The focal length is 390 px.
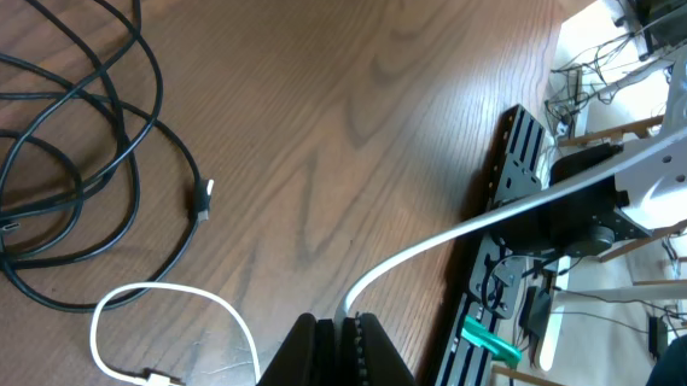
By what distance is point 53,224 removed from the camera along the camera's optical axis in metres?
0.265

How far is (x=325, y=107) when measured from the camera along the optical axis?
41.0 cm

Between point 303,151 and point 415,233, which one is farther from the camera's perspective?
point 415,233

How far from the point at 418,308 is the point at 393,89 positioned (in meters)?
0.250

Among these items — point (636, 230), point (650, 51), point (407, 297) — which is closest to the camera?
point (636, 230)

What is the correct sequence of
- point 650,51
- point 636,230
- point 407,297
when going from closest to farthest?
point 636,230 < point 407,297 < point 650,51

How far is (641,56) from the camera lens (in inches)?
114.77

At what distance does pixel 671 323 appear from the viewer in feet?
6.324

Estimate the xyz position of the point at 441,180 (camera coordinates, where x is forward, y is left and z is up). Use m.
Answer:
(0.466, -0.116, 0.015)

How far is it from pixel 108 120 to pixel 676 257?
2.877 m

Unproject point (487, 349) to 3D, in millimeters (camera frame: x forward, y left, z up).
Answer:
(402, -148, -161)

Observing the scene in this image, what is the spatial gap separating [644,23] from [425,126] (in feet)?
11.618

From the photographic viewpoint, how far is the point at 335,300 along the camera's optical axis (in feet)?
1.163

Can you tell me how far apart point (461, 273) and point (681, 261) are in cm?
256.5

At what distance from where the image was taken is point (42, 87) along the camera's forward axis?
0.936 feet

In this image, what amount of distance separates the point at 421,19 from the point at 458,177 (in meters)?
0.225

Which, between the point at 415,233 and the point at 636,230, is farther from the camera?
the point at 415,233

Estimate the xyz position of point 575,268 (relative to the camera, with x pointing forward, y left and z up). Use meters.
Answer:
(1.817, -1.076, -0.350)

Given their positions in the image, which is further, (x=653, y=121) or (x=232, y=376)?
(x=653, y=121)

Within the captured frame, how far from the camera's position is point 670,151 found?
0.291 m

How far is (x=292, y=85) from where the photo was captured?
0.398 meters

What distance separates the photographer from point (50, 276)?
25.6 centimetres

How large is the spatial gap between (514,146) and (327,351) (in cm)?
50.7
